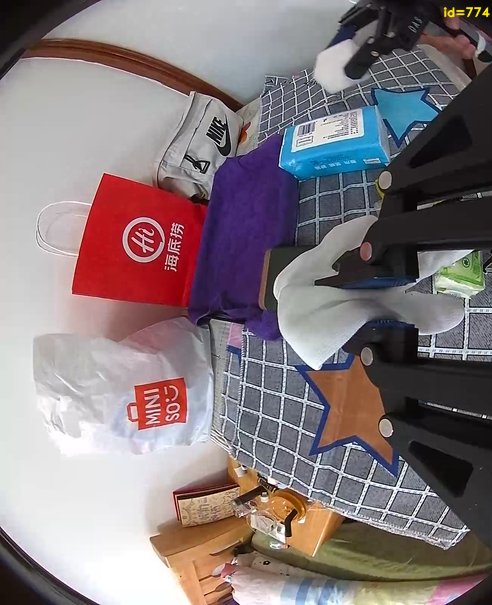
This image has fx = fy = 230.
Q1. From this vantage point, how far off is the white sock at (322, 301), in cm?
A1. 9.6

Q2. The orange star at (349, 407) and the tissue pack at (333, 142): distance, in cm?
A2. 33.7

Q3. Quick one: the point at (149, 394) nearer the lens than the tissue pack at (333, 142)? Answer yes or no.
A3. no

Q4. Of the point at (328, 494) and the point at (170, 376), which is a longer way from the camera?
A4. point at (170, 376)

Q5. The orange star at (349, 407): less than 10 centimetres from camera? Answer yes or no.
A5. no

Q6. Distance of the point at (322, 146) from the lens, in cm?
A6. 25.2

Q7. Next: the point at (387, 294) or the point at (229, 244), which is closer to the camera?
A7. point at (387, 294)

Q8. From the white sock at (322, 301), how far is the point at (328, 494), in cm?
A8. 30.1

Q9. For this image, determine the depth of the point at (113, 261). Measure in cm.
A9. 33.5

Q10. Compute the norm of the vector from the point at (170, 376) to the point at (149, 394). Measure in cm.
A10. 4.6

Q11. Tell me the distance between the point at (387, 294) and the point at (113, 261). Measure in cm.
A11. 40.1

